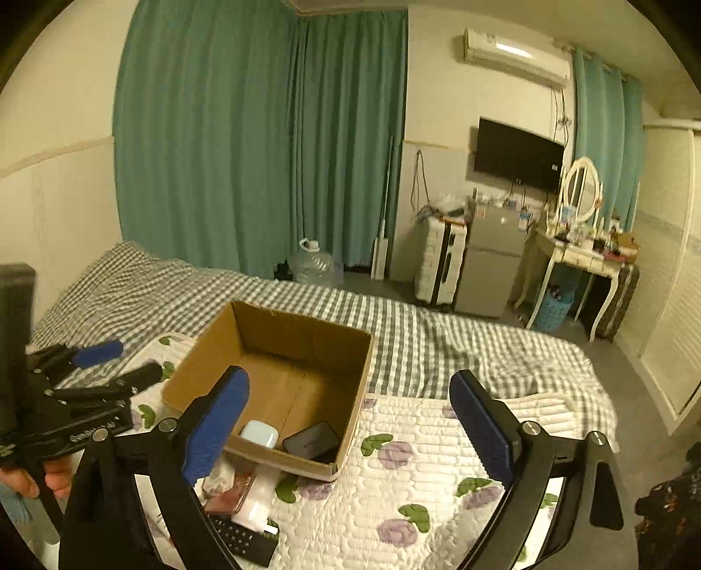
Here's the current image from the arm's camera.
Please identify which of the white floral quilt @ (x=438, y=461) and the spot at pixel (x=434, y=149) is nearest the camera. The white floral quilt @ (x=438, y=461), I think.
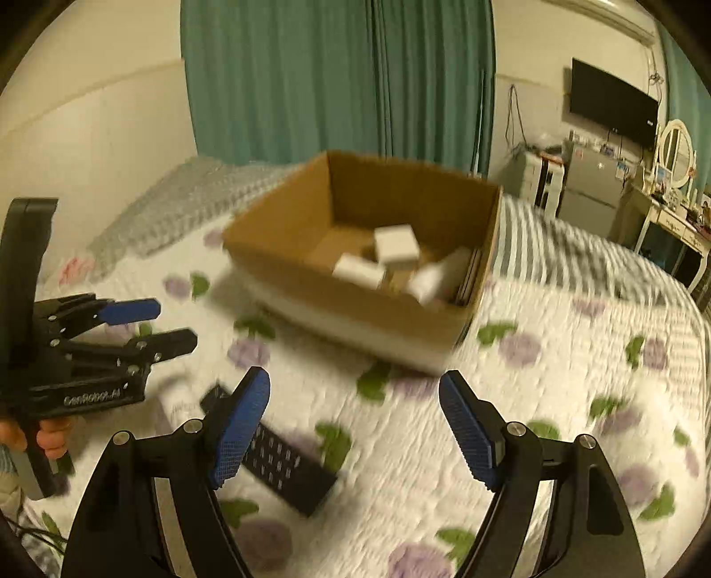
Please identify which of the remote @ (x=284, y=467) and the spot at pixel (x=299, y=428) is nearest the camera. The remote @ (x=284, y=467), I think.
